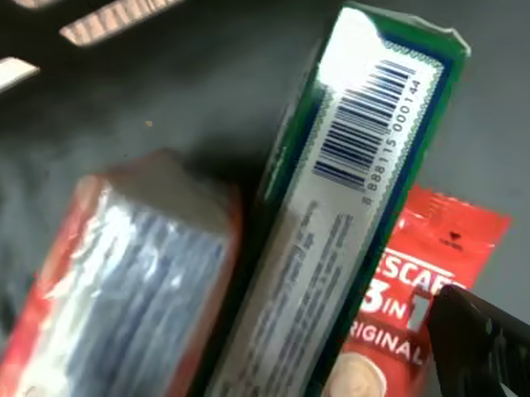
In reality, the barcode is 1 cm wide.
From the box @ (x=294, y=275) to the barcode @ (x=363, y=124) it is 3 cm.
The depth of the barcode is 8 cm.
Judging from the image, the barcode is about 2 cm long.
